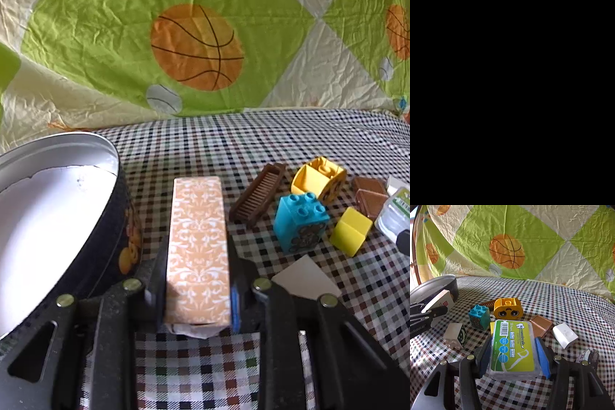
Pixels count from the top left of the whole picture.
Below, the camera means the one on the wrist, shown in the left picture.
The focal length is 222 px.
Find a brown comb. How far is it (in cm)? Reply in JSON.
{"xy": [258, 200], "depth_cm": 20.2}
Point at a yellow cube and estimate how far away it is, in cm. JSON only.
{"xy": [350, 231], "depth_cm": 14.6}
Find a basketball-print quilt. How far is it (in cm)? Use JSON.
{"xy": [196, 48], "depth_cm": 30.7}
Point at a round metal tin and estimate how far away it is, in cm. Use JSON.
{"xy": [23, 225], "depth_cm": 19.3}
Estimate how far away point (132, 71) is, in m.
0.320
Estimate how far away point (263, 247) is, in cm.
17.4
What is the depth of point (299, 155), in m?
0.283
